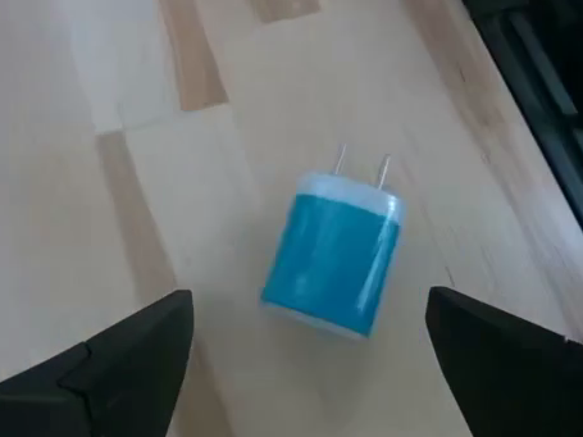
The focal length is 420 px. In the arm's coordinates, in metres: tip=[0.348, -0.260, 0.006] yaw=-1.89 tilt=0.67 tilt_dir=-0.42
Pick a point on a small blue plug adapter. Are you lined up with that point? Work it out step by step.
Small blue plug adapter: at (332, 260)
Where the gripper would land if lowered straight down: (316, 307)
Error right in the picture: about 0.002 m
Error up in the picture: about 0.009 m
Picture right, in the arm's axes = (cos(yaw), sin(yaw)) = (cos(-1.89), sin(-1.89)) = (-0.314, -0.949)
Picture up, in the arm's axes = (-sin(yaw), cos(yaw)) = (0.949, -0.314)
Move = error right * picture right + error up * picture up = 0.002 * (-0.314, -0.949) + 0.009 * (0.949, -0.314) = (0.008, -0.005) m
Goal = tip + move = (0.348, -0.260) + (0.008, -0.005) = (0.356, -0.265) m
Length of the move = sqrt(0.008^2 + (-0.005)^2) = 0.009 m
Lined up (within 0.02 m)? 0.009 < 0.02, so yes
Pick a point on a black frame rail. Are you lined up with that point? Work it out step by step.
Black frame rail: at (564, 153)
Where the gripper would land if lowered straight down: (316, 307)
Error right in the picture: about 0.094 m
Error up in the picture: about 0.057 m
Picture right, in the arm's axes = (cos(yaw), sin(yaw)) = (cos(-1.89), sin(-1.89)) = (-0.314, -0.949)
Picture up, in the arm's axes = (-sin(yaw), cos(yaw)) = (0.949, -0.314)
Move = error right * picture right + error up * picture up = 0.094 * (-0.314, -0.949) + 0.057 * (0.949, -0.314) = (0.025, -0.107) m
Goal = tip + move = (0.348, -0.260) + (0.025, -0.107) = (0.373, -0.367) m
Length of the move = sqrt(0.025^2 + (-0.107)^2) = 0.110 m
Lined up (within 0.02 m)? 0.110 >= 0.02, so no
